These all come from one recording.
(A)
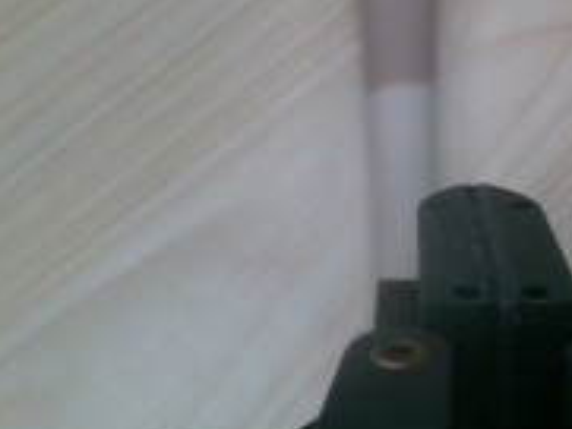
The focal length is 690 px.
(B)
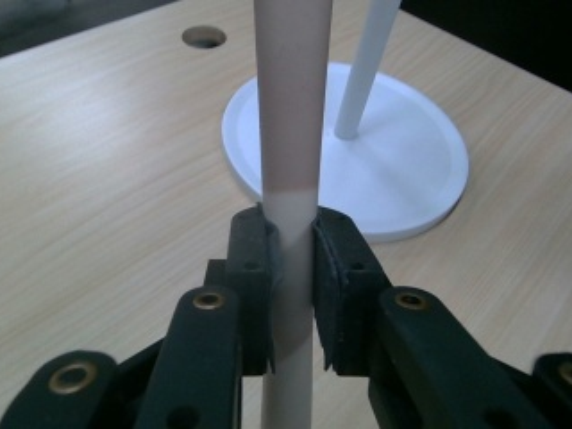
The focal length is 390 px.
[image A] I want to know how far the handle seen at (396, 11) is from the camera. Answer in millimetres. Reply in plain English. Roughly 150 millimeters.
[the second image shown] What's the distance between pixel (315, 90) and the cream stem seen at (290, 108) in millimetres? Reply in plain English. Around 6 millimeters, point to point.
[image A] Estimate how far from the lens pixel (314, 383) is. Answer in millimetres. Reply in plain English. Somewhere near 141 millimeters.
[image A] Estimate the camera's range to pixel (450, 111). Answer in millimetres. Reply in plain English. The camera is 148 millimeters from pixel (450, 111).
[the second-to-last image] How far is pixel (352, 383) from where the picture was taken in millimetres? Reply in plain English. It's roughly 69 millimeters from the lens.
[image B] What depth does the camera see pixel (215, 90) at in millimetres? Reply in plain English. I'd say 370 millimeters.
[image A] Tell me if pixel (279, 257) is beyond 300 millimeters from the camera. no
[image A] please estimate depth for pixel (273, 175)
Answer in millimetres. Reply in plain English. Maybe 151 millimeters.
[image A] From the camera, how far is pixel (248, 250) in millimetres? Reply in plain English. I'd say 148 millimeters.
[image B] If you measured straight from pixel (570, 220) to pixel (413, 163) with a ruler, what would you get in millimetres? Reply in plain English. Close to 131 millimeters.
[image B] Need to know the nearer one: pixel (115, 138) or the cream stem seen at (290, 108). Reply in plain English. Should be the cream stem seen at (290, 108).
